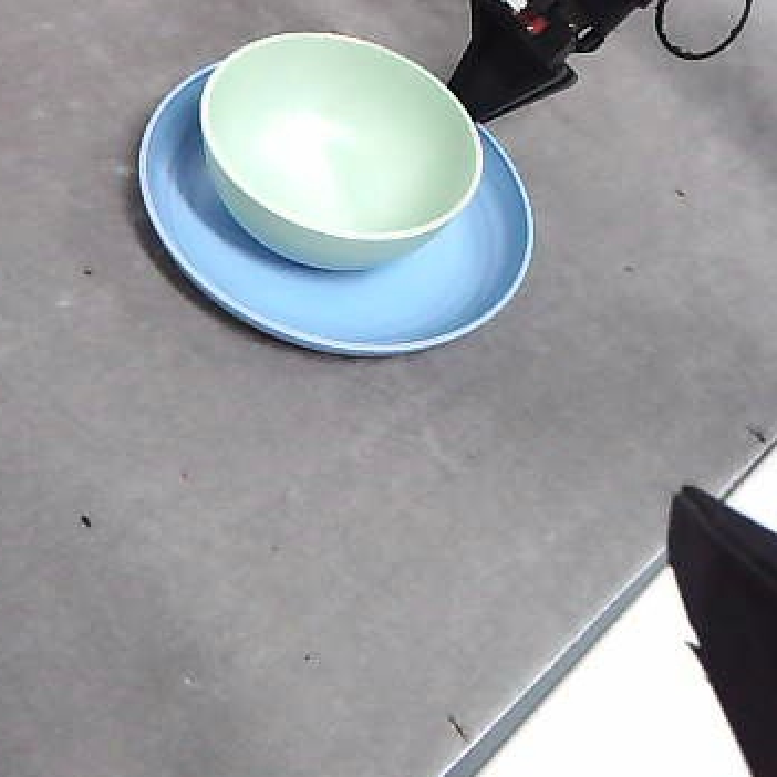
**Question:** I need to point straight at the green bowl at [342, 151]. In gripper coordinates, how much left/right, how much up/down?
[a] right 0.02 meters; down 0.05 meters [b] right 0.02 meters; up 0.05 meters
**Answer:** a

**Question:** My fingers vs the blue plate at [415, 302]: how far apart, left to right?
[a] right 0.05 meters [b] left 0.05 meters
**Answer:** a

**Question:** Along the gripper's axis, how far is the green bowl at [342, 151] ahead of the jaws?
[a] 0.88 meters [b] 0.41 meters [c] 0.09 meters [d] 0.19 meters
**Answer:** b

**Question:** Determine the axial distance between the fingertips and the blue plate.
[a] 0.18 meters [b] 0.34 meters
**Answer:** b

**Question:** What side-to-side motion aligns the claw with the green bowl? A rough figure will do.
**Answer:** Right 0.02 meters.

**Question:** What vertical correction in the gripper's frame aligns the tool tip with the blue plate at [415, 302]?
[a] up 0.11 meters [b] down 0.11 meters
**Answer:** b

